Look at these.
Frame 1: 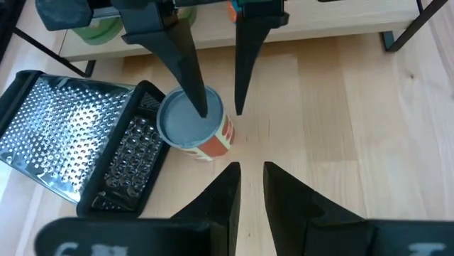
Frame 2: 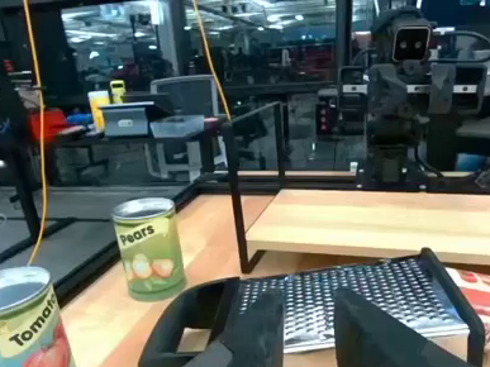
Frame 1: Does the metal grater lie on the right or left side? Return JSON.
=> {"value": "left"}
